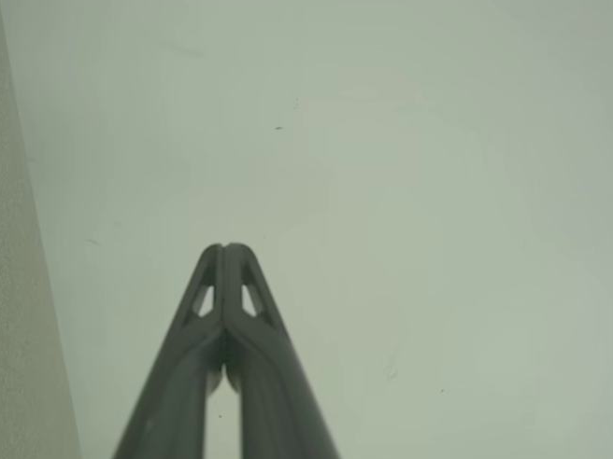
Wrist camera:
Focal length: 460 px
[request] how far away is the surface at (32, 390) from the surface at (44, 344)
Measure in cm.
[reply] About 3.6 cm.
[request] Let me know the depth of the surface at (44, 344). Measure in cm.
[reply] About 34.3 cm from the camera.
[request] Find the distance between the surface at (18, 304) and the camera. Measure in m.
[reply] Roughly 0.290 m.
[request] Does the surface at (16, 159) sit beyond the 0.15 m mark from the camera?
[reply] yes
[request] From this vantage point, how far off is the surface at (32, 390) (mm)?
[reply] I'd say 326 mm.
